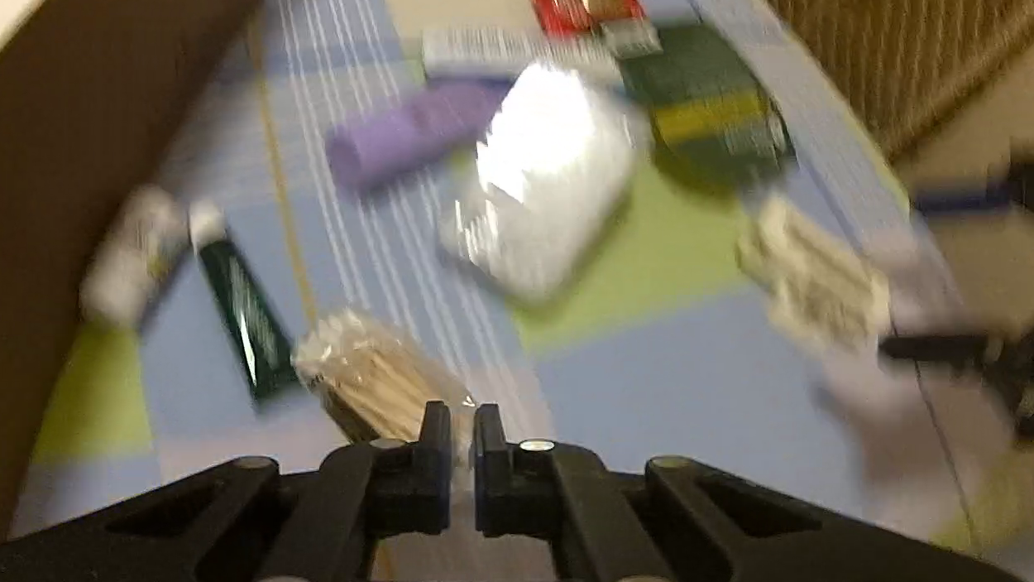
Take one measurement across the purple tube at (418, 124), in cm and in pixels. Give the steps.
Real span ~ 2.9 cm
Edges: (407, 99), (434, 161)
Span in pixels = sqrt((434 - 407)**2 + (161 - 99)**2) = 68 px
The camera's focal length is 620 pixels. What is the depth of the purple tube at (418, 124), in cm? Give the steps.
Depth = focal length * real span / span in pixels = 620 * 2.9 / 68 = 26.4 cm
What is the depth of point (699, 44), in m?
0.320
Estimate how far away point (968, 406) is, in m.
0.279
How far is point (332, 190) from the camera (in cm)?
26.0
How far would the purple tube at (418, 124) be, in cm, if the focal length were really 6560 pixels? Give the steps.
Depth = focal length * real span / span in pixels = 6560 * 2.9 / 68 = 279.8 cm
